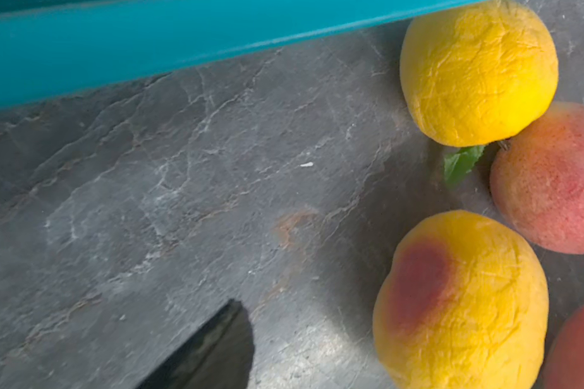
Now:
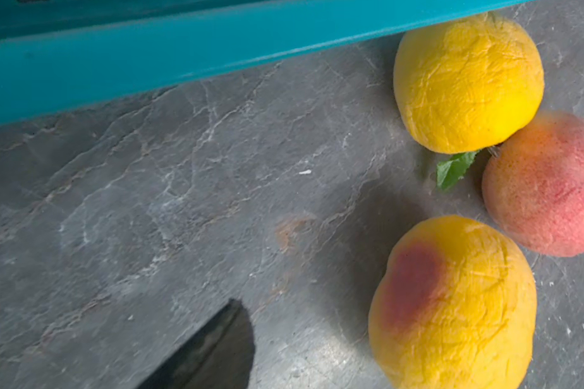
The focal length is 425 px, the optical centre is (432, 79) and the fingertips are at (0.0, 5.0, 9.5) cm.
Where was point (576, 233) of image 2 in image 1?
out of view
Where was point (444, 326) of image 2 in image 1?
[453, 329]
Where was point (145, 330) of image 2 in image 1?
[138, 330]
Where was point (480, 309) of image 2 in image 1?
[491, 311]
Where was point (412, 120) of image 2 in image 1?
[420, 112]
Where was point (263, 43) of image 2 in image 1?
[263, 27]
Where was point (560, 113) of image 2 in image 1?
[573, 105]
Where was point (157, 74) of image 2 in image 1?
[149, 60]
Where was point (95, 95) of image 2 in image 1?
[81, 81]
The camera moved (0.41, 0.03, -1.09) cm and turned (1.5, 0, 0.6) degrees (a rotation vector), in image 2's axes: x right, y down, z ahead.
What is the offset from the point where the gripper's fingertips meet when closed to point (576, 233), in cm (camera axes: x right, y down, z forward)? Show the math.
Same point in image 1: out of view, so can't triangulate
Depth by eye: about 22.0 cm
Right of the camera: about 7.5 cm
Down from the camera: about 7.5 cm
From the fingertips = (right, down, depth) - fingertips = (7.5, 7.5, 22.0) - (0.0, 5.0, 9.5) = (7.5, 2.5, 12.5) cm
Between the fingers? no
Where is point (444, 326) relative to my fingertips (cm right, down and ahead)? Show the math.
Same point in image 1: (453, 329)
Lens distortion: small
Without the rotation = (453, 329) rotated by (-1.5, 0, -0.6) degrees = (456, 344)
Shift in y = 344 - 326 = 18 px
Pixels from centre = 344 - 79 = 265 px
Depth = (focal length * move down - pixels from centre * move ahead) / shift = (425 * 0.03 - 265 * (-1.09)) / 18 = (12.75 - (-288.85)) / 18 = 301.6 / 18 = 16.8 cm
Right of the camera: about 0.5 cm
Down from the camera: about 9.2 cm
From the fingertips = (right, down, depth) - fingertips = (0.5, 9.2, 16.8) - (0.0, 5.0, 9.5) = (0.5, 4.2, 7.3) cm
Between the fingers? no
